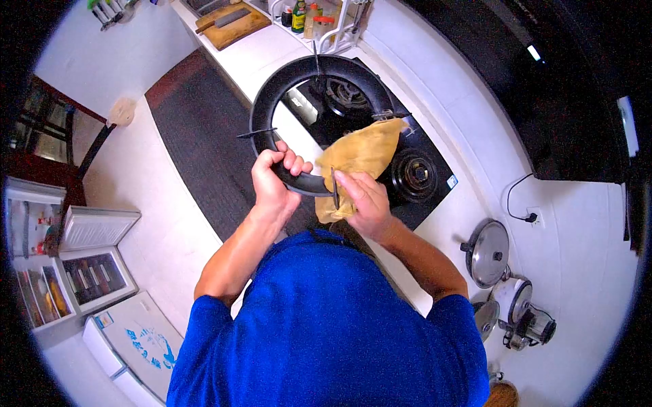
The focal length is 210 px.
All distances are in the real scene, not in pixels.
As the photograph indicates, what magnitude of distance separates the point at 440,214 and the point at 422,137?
0.345m

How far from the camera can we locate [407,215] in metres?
0.773

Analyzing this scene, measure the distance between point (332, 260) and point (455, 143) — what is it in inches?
31.29

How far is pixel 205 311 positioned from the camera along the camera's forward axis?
0.920 ft

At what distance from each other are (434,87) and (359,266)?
0.784m

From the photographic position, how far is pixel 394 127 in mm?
313

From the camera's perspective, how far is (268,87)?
0.291 meters

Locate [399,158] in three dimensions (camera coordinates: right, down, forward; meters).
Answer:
(0.297, -0.178, 0.777)

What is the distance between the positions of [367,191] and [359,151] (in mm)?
89

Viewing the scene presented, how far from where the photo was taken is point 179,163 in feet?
4.616

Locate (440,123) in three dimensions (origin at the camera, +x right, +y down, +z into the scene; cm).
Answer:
(51.9, -35.8, 78.3)

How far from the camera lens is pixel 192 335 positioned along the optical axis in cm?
23.6

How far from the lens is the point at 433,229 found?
0.813 metres

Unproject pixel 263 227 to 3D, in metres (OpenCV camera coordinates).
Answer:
(-0.096, 0.038, 0.318)

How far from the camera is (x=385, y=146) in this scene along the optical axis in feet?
1.068

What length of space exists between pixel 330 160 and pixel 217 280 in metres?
0.306

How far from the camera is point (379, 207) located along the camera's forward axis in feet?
1.002
